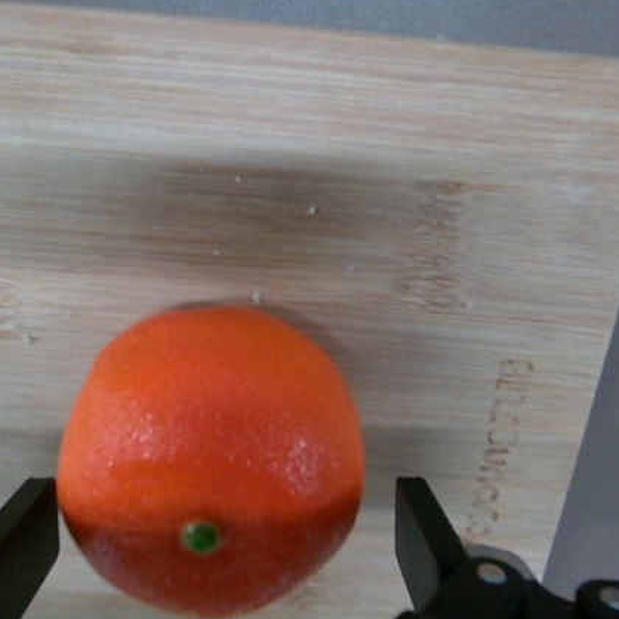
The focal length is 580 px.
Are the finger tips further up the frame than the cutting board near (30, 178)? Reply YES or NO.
NO
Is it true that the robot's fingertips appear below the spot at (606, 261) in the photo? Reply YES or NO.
YES
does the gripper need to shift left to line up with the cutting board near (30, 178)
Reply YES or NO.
YES
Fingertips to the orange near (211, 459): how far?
2.1 in
